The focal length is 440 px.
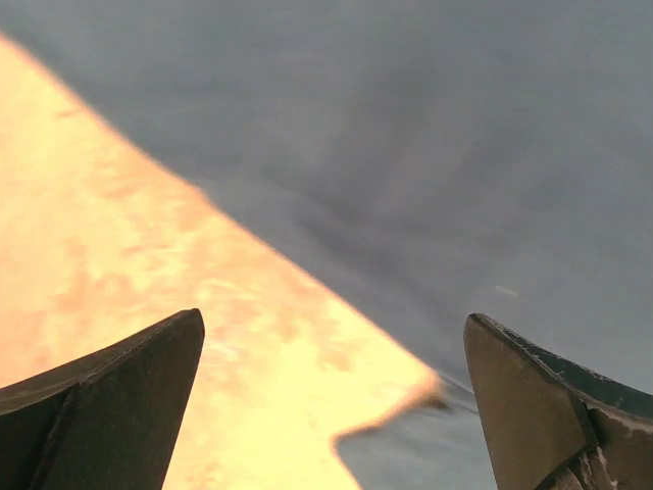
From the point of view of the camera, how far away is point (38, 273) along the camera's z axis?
0.328 m

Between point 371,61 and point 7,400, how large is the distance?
17.3 centimetres

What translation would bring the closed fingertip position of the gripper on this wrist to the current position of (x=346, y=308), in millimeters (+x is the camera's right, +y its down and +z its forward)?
(9, 11, 101)

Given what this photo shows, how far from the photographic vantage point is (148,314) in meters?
0.306

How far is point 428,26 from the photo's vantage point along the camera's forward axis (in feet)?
0.588

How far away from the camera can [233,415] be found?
1.032ft

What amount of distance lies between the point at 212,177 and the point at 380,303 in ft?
0.375

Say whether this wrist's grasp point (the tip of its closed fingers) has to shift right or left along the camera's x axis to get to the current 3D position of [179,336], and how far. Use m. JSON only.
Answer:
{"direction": "left", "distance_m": 0.045}

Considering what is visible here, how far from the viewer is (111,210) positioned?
0.928 ft

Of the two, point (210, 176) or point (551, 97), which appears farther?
point (210, 176)

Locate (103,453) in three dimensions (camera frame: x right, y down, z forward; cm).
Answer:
(-4.5, 4.2, 9.2)

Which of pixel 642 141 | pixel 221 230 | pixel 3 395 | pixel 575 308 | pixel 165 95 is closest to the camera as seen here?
pixel 3 395

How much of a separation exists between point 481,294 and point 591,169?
0.245 ft

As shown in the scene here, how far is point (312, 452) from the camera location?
301mm

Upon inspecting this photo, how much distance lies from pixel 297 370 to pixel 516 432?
19.5 cm

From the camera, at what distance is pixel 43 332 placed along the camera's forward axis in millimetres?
353

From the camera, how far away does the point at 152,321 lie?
1.005 ft

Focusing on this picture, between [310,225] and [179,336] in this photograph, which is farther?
[310,225]

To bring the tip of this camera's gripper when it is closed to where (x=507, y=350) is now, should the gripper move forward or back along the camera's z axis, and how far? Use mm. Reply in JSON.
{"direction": "back", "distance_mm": 44}

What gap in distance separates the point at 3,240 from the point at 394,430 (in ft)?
0.994

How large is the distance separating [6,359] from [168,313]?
19.3cm

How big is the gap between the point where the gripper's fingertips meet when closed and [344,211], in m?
0.084

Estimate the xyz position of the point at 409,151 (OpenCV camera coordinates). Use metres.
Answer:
(0.038, -0.043, 0.200)

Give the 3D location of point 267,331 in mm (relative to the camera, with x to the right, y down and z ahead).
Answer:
(-36, 53, 275)

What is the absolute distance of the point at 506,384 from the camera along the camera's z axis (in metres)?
0.105

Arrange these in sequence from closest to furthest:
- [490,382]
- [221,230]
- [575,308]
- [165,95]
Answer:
[490,382] → [575,308] → [165,95] → [221,230]
